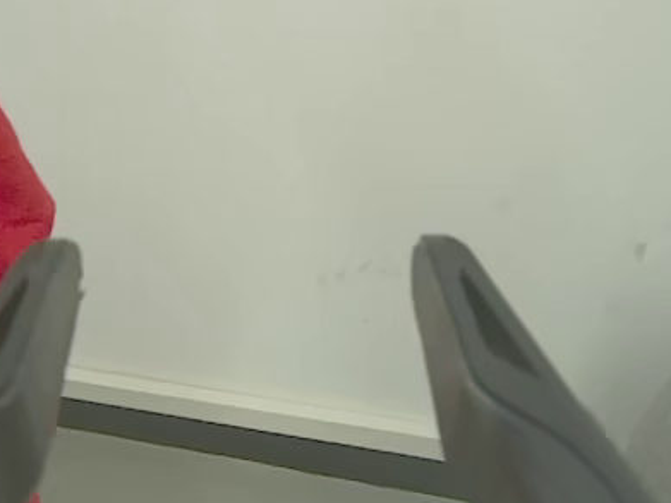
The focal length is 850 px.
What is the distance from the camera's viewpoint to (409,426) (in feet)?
2.184

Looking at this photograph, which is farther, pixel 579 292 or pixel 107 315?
pixel 107 315

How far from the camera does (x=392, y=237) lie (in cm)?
58.7

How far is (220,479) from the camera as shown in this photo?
2.338ft

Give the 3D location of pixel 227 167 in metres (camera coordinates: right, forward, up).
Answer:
(-0.076, 0.585, 0.060)

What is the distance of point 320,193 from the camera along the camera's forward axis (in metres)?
0.580

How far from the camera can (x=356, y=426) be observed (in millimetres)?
669

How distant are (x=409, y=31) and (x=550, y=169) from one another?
126 millimetres

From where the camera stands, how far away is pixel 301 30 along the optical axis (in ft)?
1.724

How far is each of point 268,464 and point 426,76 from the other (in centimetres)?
37.1

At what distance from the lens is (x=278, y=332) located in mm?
648

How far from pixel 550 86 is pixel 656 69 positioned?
0.060 meters

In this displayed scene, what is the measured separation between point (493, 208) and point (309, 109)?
0.139m

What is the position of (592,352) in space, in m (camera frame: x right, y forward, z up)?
(0.183, 0.602, -0.072)

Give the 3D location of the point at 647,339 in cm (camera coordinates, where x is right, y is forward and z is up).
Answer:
(21.6, 58.9, -6.0)

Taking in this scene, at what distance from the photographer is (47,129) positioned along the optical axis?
23.53 inches

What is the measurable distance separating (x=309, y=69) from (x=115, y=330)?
11.31 inches

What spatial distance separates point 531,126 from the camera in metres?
0.528

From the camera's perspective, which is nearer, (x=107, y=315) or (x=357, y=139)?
(x=357, y=139)

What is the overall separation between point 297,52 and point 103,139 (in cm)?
16.3
